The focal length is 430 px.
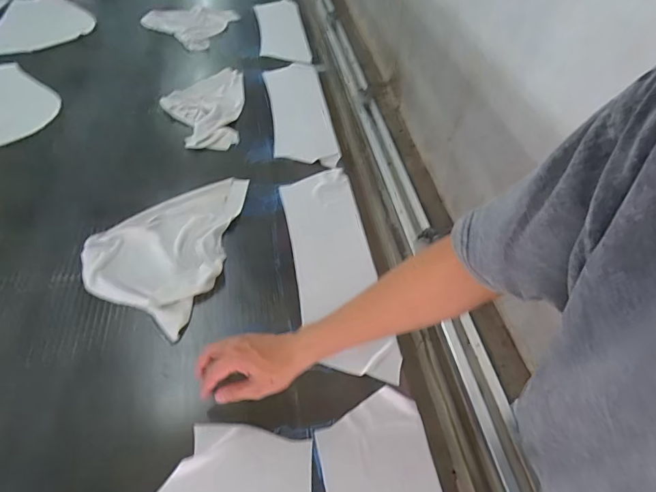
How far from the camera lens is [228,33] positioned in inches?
55.45

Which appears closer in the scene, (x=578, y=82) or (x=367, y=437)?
(x=367, y=437)

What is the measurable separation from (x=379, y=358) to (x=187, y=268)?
0.35m

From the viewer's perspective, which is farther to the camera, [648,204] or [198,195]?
[198,195]

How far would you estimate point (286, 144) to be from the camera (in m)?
1.28

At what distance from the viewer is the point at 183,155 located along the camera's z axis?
961mm

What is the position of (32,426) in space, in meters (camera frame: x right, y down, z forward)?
(-0.393, 0.241, 0.575)

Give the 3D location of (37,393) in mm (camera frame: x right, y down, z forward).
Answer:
(-404, 205, 601)

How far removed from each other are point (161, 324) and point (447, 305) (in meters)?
0.43

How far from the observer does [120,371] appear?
630 millimetres

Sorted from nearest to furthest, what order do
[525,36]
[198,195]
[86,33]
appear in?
[198,195]
[86,33]
[525,36]

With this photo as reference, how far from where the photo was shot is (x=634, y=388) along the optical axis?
0.920 ft

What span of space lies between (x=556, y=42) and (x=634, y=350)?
1.40m

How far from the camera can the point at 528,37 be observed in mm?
1467

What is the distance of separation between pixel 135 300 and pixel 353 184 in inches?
20.02

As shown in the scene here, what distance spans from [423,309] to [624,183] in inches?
10.37

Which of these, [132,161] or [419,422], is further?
[132,161]

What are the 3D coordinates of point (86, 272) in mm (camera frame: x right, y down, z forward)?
(-395, 44, 709)

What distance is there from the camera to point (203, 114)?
1.02m

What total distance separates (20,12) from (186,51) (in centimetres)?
55.1

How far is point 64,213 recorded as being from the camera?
825 millimetres

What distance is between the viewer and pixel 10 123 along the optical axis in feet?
3.84

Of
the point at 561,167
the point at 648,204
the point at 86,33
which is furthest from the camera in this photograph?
the point at 86,33
